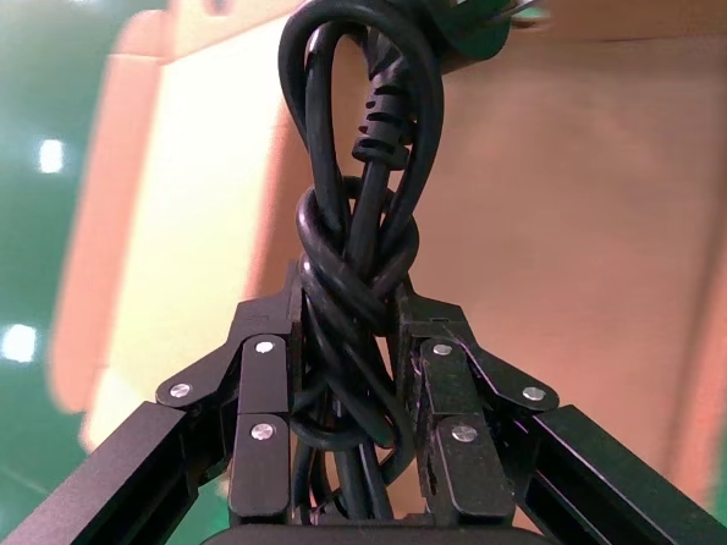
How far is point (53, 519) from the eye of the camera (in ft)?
0.245

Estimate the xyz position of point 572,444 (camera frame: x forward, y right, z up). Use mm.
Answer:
(98, 37, -31)

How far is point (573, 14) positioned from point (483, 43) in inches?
5.37

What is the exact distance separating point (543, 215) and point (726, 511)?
14.1 centimetres

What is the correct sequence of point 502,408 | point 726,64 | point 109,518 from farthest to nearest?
1. point 726,64
2. point 502,408
3. point 109,518

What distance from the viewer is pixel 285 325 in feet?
0.413

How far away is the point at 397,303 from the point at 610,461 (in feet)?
0.203

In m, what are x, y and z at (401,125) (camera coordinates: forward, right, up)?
(0.134, 0.009, 0.037)

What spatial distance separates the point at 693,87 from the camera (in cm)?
23.4

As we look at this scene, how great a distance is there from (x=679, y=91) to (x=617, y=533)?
0.209 metres

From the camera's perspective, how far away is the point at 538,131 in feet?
0.849

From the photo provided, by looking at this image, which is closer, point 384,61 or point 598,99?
point 384,61

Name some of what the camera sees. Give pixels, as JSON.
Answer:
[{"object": "power cord", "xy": [357, 260]}]

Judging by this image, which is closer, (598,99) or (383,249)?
(383,249)

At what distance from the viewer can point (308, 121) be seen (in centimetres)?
13.7

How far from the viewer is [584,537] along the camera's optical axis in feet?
0.321

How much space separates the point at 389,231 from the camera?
5.57 inches

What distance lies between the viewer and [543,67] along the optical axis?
0.852 ft
